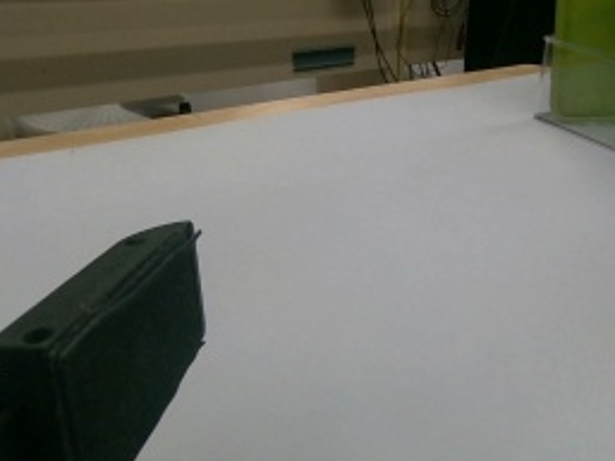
1. Estimate the camera's range to pixel x=273, y=20. Measure in centimeters. Return JSON.
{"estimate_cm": 147.3}
2. Can you tell how far pixel x=211, y=77 is from the camera? Measure in centimeters. Return JSON.
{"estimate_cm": 148.5}
3. Camera-to-pixel x=331, y=223 range? Measure in centimeters. Return JSON.
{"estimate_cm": 30.8}
4. Estimate the true distance between the case near x=597, y=32 and pixel x=331, y=223. Measure in centimeters. Return JSON.
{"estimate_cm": 31.7}
5. the depth at the case near x=597, y=32? Measure in centimeters. Return JSON.
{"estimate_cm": 42.2}
6. camera to pixel x=32, y=41 distance pls
Measure in centimeters. Return JSON.
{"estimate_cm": 127.6}
7. i need the depth for pixel x=326, y=230
Measure in centimeters. Return JSON.
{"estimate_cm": 30.1}
